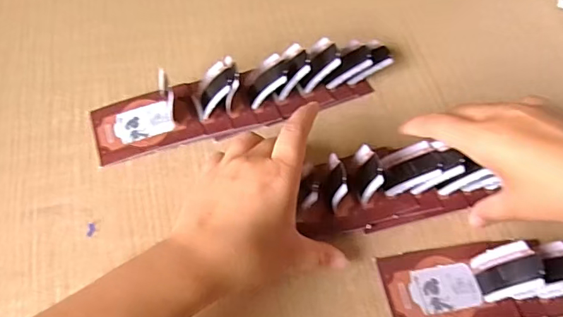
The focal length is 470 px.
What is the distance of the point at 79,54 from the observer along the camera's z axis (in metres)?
0.402

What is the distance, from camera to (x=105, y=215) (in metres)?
0.334

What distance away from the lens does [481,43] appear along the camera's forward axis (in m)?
0.460

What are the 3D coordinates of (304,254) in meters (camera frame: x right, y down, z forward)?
(0.014, 0.060, 0.301)

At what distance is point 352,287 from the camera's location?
332 millimetres

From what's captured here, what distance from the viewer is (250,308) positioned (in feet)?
1.034

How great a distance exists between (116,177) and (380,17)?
0.290 metres

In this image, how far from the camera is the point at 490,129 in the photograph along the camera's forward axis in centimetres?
30.4

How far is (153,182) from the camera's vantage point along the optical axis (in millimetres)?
352

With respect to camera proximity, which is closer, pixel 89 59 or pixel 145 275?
pixel 145 275

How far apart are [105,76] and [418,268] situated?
11.53 inches

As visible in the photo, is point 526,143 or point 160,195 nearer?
point 526,143

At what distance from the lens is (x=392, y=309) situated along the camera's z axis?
32.4 cm

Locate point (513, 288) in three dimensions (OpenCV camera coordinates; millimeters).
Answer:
(146, 82, 314)

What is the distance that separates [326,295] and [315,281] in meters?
0.011

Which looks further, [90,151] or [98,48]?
[98,48]

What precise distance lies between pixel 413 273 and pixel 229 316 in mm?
130

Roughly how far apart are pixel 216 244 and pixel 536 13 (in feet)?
1.380

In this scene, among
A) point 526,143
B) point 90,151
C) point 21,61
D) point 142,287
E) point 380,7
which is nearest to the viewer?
point 142,287

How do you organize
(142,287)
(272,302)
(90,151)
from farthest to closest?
(90,151)
(272,302)
(142,287)

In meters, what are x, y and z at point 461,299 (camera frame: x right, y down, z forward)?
(0.121, 0.094, 0.331)

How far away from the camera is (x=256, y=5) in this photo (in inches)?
17.92

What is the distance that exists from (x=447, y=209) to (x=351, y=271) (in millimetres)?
90
